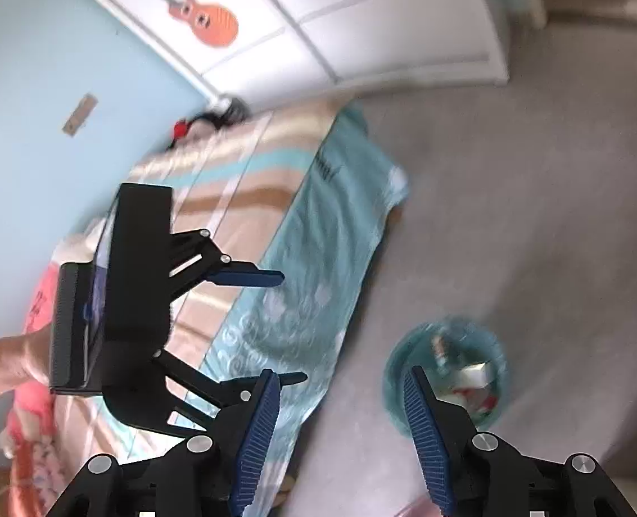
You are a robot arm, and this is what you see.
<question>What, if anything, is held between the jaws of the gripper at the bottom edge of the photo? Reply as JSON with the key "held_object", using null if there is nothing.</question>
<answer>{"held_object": null}</answer>
<question>Is point 225,45 more in the foreground than point 455,340? (Y/N)</question>
<answer>N</answer>
<question>I'm wondering how far point 592,178 is from the orange guitar sticker @ 201,11. (Unit: centimetres) Just the number.</question>
<answer>184.7</answer>
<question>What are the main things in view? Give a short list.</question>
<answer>Bed, floor, white furniture, small bin, grippers, part of a person</answer>
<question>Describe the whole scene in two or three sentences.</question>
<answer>The photo looks down into a room with a grey floor, a pale blue wall and a bed with a striped cover. A white piece of furniture with a guitar picture on it stands at the top, and a teal container with some items inside sits on the floor. Black gripper parts with dark blue pads show at the bottom, and another black gripper device is on the left beside a person's hand or arm.</answer>
<question>Camera-to-striped bedspread @ 235,174 range (centimetres)? Just the number.</question>
<answer>93.5</answer>
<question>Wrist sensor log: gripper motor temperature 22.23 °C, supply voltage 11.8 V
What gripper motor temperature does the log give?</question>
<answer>22.23 °C</answer>
